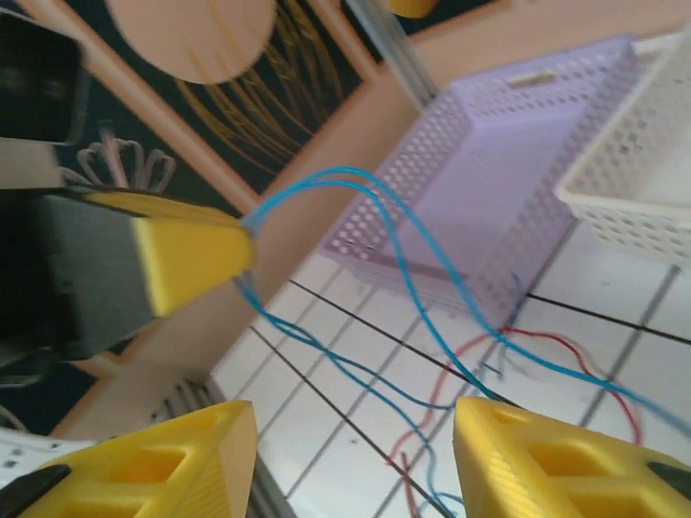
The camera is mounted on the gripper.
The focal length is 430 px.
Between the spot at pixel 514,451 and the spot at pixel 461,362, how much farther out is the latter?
Just about 0.336 m.

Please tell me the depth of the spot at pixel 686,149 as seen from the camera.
I'd estimate 0.394 m.

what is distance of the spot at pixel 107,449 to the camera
The spot at pixel 107,449 sits about 0.069 m away.

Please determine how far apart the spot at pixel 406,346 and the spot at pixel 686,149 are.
About 0.326 m apart.

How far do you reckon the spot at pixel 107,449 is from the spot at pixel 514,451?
About 0.066 m.

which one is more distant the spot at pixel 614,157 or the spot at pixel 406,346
The spot at pixel 406,346, I'd say.

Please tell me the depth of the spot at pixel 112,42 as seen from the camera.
That's 0.602 m.

